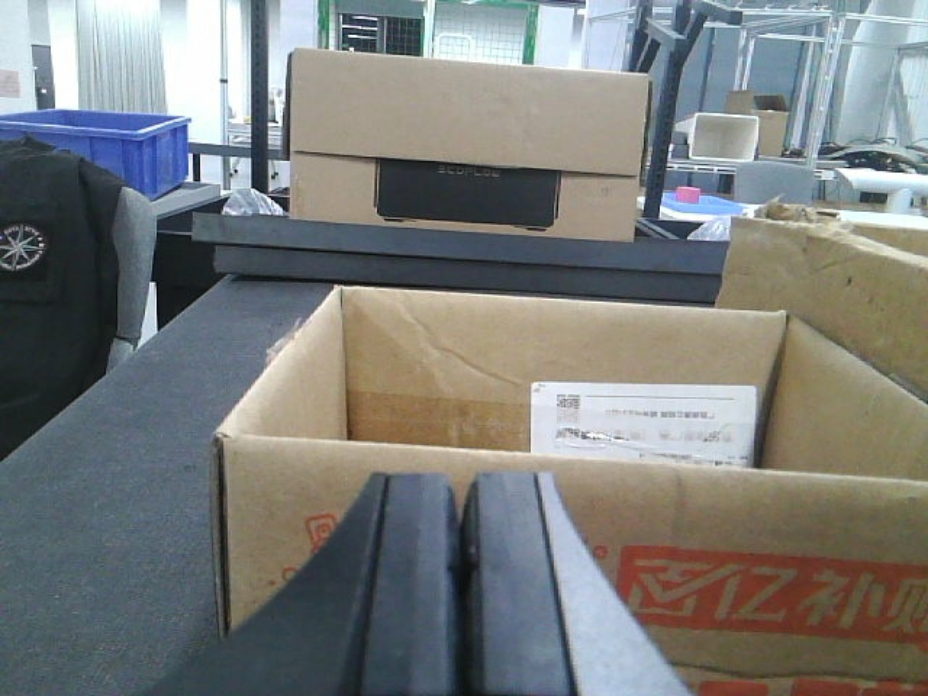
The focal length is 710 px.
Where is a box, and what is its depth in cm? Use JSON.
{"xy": [408, 141], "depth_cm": 93.4}
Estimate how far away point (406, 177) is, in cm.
95.1
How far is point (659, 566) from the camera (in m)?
0.210
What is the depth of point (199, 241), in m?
0.921
